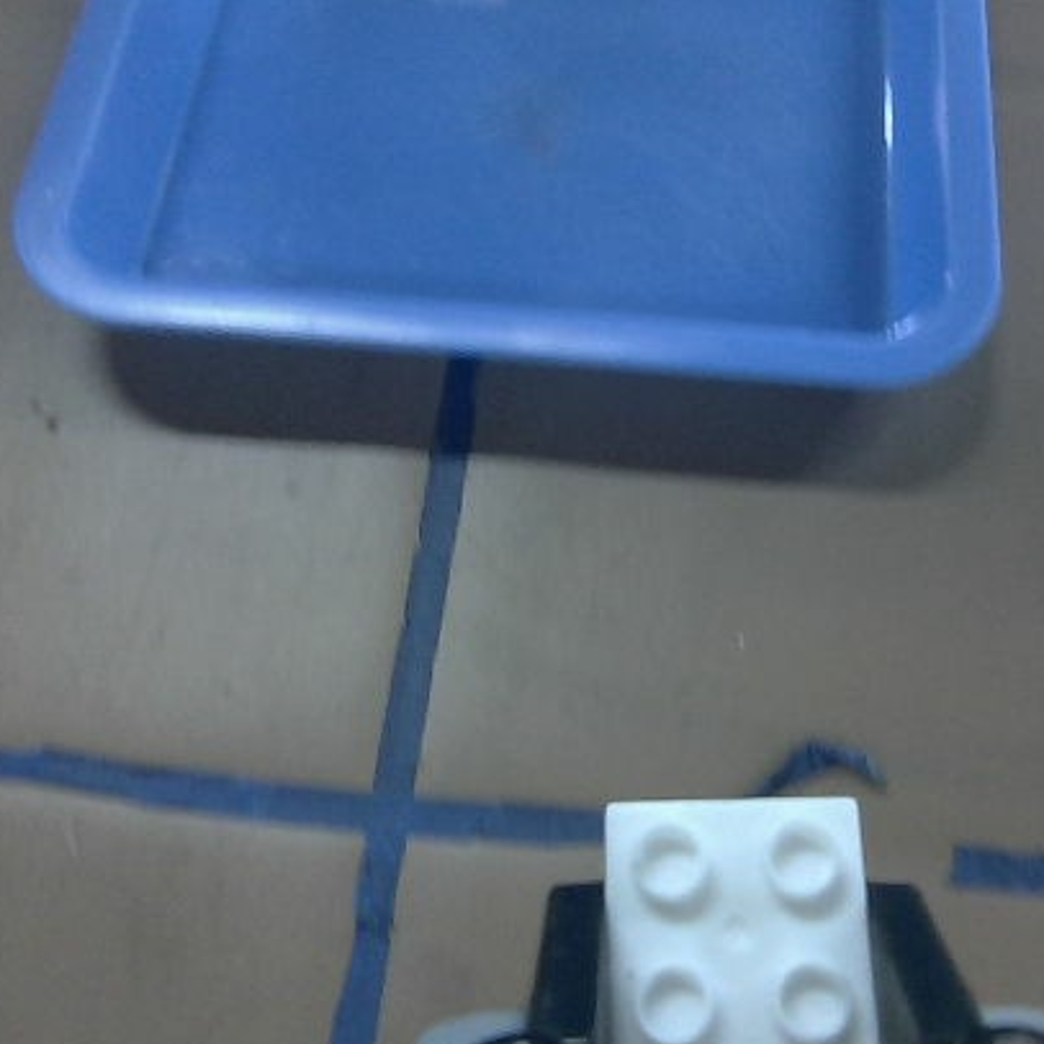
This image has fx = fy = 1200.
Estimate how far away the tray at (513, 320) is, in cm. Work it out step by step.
Physical span: about 26.6 cm
Opposite edges: (37, 150), (993, 150)
Span in pixels = 993 - 37 = 956 px
Depth = focal length * physical span / span in pixels = 1200 * 26.6 / 956 = 33.4 cm
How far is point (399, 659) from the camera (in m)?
0.304
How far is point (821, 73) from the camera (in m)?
0.389
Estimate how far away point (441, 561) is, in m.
0.315
